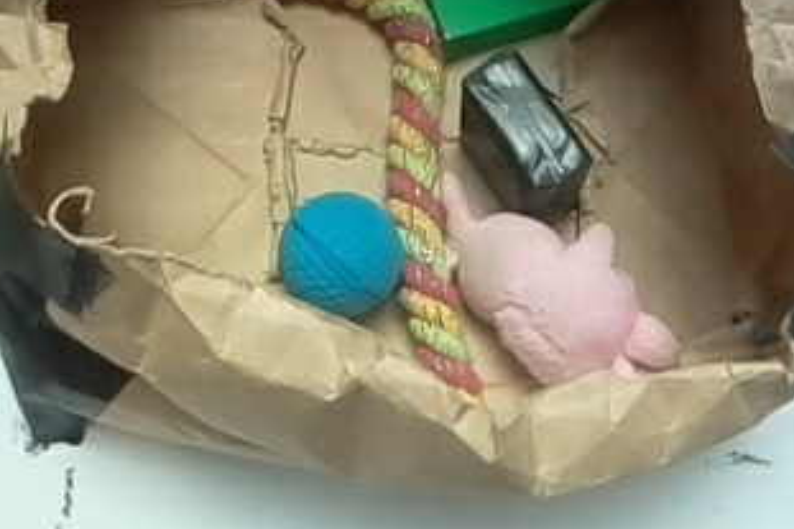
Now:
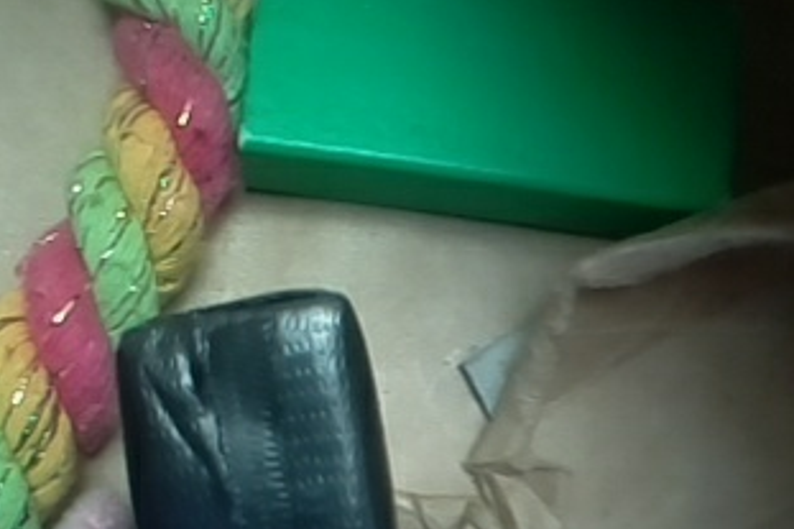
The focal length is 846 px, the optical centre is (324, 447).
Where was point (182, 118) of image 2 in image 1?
[426, 40]
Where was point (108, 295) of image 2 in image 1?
[427, 102]
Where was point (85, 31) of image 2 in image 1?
[367, 33]
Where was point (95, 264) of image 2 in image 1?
[420, 95]
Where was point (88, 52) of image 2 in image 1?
[373, 39]
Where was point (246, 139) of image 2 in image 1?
[447, 37]
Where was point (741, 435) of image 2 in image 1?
[651, 67]
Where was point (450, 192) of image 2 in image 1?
[514, 29]
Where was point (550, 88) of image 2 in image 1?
out of view
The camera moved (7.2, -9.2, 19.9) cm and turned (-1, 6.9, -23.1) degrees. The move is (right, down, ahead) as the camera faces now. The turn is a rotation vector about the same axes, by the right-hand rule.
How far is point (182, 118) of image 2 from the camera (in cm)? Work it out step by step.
In image 1: (426, 40)
Lens distortion: small
Without the rotation = (426, 40) rotated by (1, -6.9, 23.1) degrees = (479, 82)
Disparity in x = 479 − 182 = 297 px
Pixels from centre = 479 − 324 = 155 px
Depth = (focal length × move right − pixels from centre × move ahead) ÷ disparity = (846 × 7.2 − 155 × 19.9) ÷ 297 = (6091.2 − 3084.5) ÷ 297 = 3006.7 ÷ 297 = 10.1 cm
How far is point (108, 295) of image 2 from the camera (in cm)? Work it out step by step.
In image 1: (427, 102)
Lens distortion: small
Without the rotation = (427, 102) rotated by (1, -6.9, 23.1) degrees = (456, 138)
Disparity in x = 456 − 108 = 348 px
Pixels from centre = 456 − 324 = 132 px
Depth = (focal length × move right − pixels from centre × move ahead) ÷ disparity = (846 × 7.2 − 132 × 19.9) ÷ 348 = (6091.2 − 2626.8) ÷ 348 = 3464.4 ÷ 348 = 10.0 cm
